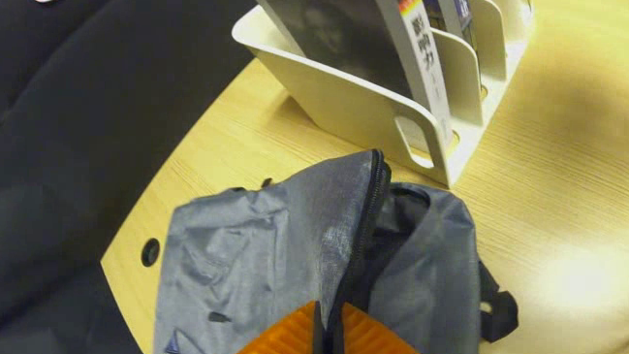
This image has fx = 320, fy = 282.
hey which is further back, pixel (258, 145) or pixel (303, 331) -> pixel (258, 145)
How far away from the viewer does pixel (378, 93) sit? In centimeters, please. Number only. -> 21.9
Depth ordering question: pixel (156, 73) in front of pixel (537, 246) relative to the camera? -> no
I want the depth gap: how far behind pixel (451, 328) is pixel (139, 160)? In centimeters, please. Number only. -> 33.8
